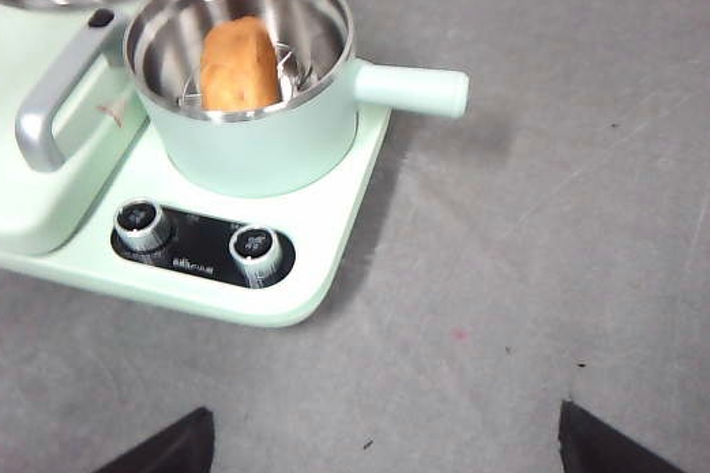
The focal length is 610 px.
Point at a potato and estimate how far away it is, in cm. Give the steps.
Pixel: (240, 63)
Edge pixels: (200, 66), (277, 61)
Span in the image = sqrt((277 - 200)^2 + (66 - 61)^2) = 77 px
Physical span: about 5.2 cm
Distance from the camera = focal length * physical span / span in the image = 610 * 5.2 / 77 = 41.2 cm
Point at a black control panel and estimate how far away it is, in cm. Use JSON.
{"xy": [199, 247], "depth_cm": 43.6}
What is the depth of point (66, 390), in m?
0.442
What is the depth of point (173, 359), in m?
0.453
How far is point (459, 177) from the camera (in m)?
0.538
